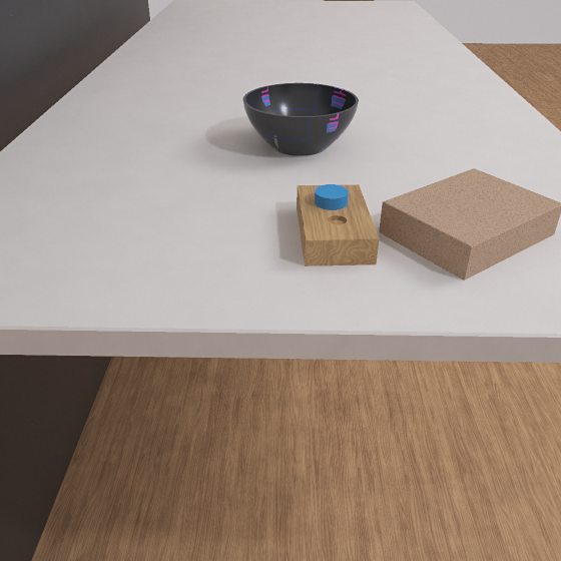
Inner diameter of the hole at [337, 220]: 18 mm
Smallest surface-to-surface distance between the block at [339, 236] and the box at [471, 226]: 13 mm
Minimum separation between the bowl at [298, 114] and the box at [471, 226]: 163 mm
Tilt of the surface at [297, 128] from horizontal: 71°
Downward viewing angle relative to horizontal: 34°
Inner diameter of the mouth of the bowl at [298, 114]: 141 mm
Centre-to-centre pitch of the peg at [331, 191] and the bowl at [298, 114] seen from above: 227 mm
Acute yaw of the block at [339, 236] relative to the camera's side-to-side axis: 88°
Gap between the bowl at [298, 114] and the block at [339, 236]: 115 mm
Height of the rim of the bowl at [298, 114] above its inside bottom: 59 mm
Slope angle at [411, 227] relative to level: 90°
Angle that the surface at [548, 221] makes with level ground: 90°
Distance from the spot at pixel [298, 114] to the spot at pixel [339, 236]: 349 mm
